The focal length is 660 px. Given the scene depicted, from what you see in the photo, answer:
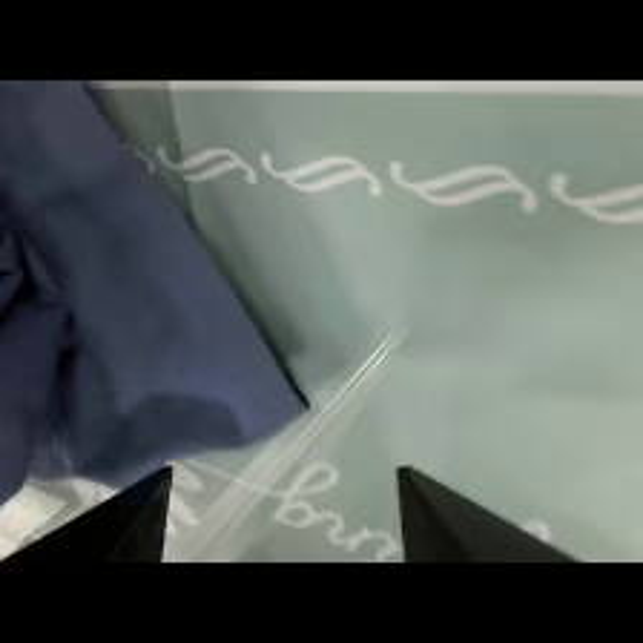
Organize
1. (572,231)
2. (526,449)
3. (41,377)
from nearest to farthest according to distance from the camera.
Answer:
1. (572,231)
2. (526,449)
3. (41,377)

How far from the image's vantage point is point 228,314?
0.198 meters

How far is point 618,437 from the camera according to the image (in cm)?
15.3

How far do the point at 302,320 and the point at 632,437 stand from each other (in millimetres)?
88

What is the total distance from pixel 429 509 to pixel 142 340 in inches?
4.14

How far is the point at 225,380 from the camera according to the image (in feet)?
0.692

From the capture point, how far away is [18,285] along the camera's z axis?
215 millimetres

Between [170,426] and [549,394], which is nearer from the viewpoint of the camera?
[549,394]

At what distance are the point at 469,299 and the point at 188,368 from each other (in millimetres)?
96

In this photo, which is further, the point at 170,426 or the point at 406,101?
the point at 170,426

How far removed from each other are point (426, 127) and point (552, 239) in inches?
1.42

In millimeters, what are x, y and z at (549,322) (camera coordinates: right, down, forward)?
(61, -8, 148)

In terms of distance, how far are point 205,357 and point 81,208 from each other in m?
0.059

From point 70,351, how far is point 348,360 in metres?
0.100

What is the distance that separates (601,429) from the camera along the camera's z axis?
154 millimetres

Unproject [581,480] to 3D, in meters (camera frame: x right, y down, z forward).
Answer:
(0.075, 0.030, 0.164)

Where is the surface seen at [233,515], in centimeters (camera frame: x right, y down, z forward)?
(-1.8, 6.2, 26.0)

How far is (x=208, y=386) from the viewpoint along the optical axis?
21.5 cm

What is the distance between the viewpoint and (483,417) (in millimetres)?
171

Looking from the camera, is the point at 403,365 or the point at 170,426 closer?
the point at 403,365

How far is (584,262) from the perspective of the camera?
138 millimetres

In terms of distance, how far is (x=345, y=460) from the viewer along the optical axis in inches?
8.23

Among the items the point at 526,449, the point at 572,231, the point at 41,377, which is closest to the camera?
the point at 572,231
